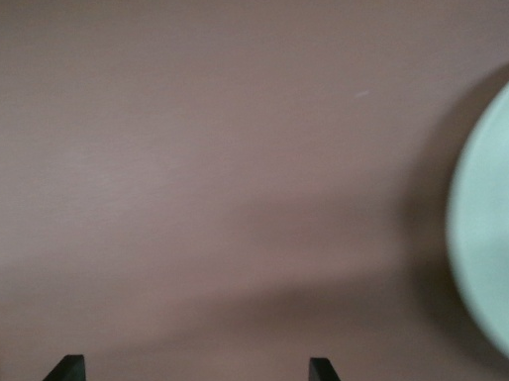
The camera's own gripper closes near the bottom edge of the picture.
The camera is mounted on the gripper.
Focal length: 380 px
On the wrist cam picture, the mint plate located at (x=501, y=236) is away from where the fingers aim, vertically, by 1.8 inches up.
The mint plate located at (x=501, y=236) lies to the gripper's right.
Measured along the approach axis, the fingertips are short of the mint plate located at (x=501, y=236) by 3.0 inches.
